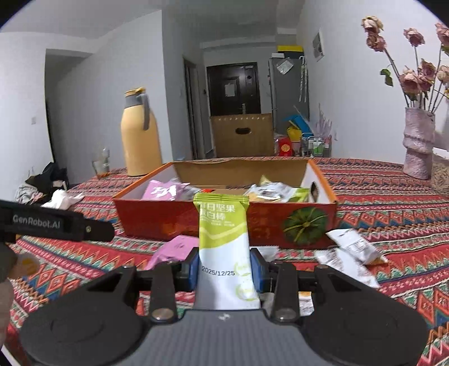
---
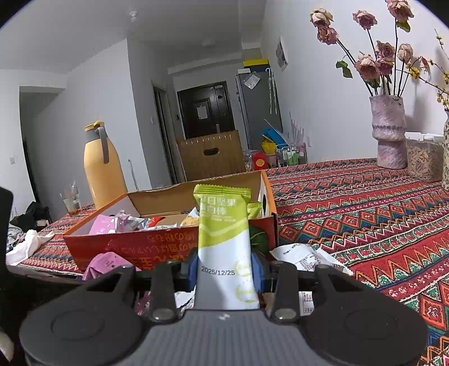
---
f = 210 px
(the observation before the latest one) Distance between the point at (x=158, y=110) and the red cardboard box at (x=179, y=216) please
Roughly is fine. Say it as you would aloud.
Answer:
two hundred eighty-five centimetres
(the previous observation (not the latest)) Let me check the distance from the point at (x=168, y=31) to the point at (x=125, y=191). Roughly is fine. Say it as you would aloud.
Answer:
three hundred thirty-two centimetres
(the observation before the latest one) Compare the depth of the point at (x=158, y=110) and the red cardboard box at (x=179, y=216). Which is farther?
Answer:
the point at (x=158, y=110)
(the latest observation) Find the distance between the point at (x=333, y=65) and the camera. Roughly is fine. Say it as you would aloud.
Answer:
ninety-four centimetres
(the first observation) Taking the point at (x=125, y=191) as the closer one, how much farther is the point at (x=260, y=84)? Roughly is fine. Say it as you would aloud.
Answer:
three hundred eighty-nine centimetres
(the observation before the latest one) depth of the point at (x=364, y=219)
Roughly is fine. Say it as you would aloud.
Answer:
thirty-one centimetres
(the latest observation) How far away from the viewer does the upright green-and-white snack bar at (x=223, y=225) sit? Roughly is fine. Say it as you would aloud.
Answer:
fifteen centimetres
